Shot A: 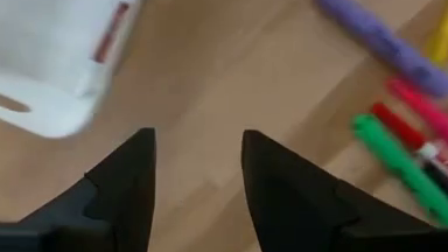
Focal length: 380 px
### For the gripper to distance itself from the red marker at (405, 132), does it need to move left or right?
left

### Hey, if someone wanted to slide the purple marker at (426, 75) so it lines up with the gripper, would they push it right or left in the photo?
left

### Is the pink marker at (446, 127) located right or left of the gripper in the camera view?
right

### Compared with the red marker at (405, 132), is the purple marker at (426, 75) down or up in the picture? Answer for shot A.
up

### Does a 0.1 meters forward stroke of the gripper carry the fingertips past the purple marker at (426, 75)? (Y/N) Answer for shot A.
N

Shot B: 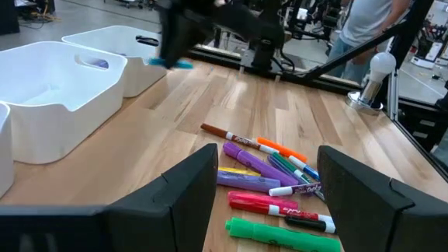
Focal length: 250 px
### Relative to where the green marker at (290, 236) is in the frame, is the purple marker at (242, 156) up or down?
up

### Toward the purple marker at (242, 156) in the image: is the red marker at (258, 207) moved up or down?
up

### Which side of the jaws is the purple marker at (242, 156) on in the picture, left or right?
left

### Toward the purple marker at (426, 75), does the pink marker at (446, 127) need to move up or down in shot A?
up

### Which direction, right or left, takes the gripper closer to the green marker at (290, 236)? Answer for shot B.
right

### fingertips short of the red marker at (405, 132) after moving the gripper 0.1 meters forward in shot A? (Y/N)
Y

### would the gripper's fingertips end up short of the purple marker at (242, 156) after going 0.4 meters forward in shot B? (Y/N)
N

